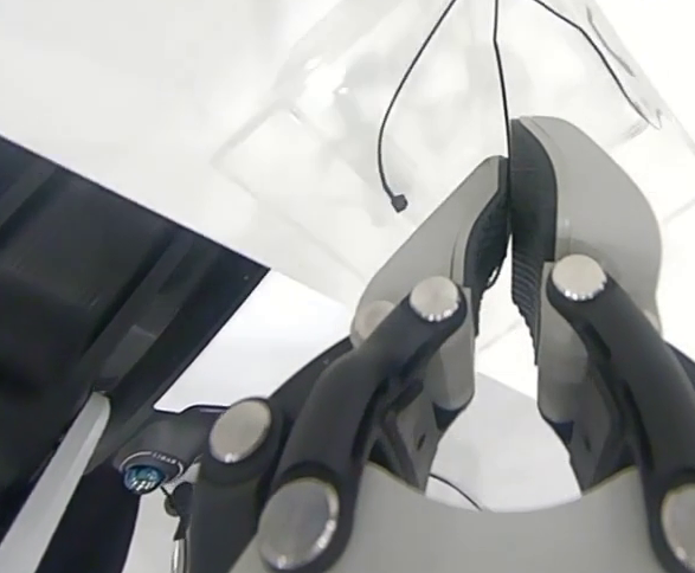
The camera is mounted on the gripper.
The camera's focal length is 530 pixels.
the point at (325, 182) observed depth (centimetres)	18.6
the point at (160, 7) range from camera (centimetres)	15.6
the point at (200, 77) range from camera (centimetres)	16.8
point-to-point distance the point at (519, 199)–the point at (675, 461) (centimetres)	5.5
spatial distance the point at (200, 77) to the point at (160, 7) (centimetres)	2.2
